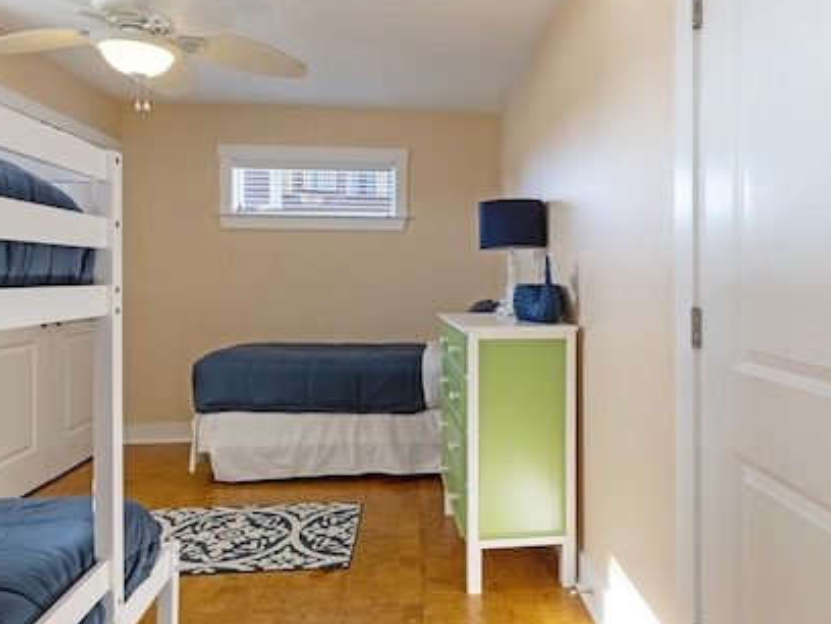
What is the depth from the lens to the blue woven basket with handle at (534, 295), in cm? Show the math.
Edges: (547, 255), (547, 324)
Real size across the view ≈ 28.5 cm
Size in the image = 324 − 255 = 69 px
Focal length ≈ 610 px
Distance from the camera = focal length × real size / size in the image = 610 × 28.5 / 69 = 252.0 cm
